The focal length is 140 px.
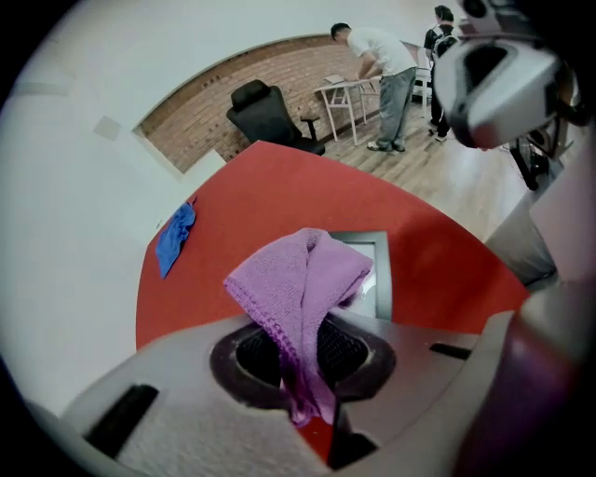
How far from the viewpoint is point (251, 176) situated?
38.0 centimetres

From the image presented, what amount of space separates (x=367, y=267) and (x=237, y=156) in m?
0.68

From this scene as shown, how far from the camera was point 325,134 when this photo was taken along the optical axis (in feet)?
6.02

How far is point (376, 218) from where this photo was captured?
0.584ft

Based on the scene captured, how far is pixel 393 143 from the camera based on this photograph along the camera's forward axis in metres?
1.29

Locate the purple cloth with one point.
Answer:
(303, 284)

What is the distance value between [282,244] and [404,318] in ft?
0.46

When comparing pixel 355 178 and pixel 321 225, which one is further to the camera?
pixel 355 178

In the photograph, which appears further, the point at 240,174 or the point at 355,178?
the point at 240,174

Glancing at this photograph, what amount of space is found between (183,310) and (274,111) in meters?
1.53

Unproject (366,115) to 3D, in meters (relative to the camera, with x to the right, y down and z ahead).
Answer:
(1.239, -2.227, 1.927)

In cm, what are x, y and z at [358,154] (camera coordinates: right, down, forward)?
(74.1, -103.3, 152.1)

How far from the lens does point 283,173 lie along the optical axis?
1.058 ft

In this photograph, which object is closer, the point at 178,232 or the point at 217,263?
the point at 217,263

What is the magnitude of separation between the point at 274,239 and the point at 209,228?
0.686ft

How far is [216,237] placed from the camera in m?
0.29

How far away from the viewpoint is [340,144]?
176.6 cm

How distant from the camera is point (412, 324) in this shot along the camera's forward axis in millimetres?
103
